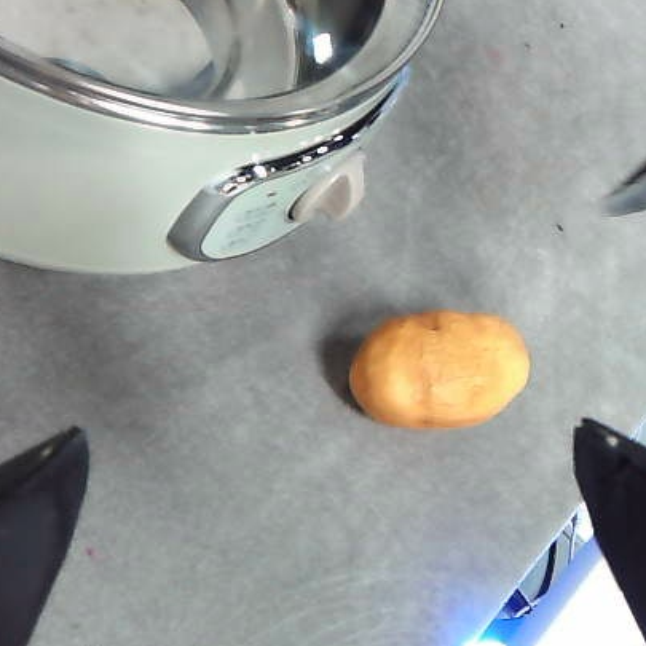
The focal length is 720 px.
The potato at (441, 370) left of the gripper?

no

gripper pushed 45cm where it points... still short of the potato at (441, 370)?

no

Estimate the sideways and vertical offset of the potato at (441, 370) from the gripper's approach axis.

right by 5.2cm, down by 8.2cm

